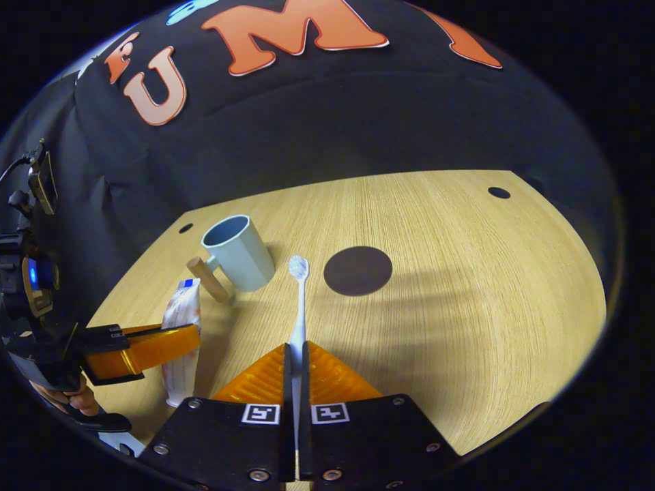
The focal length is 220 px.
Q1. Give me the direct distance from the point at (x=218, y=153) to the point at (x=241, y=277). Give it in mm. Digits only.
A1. 448

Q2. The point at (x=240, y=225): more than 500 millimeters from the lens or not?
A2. Nope

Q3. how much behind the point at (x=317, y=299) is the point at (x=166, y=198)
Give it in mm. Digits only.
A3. 374

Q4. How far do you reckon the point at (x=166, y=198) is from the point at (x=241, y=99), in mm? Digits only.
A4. 513

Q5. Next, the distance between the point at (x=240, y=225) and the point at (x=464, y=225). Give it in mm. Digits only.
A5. 338

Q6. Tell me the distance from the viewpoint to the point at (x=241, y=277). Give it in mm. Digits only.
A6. 268

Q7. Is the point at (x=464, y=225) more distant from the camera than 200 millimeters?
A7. Yep

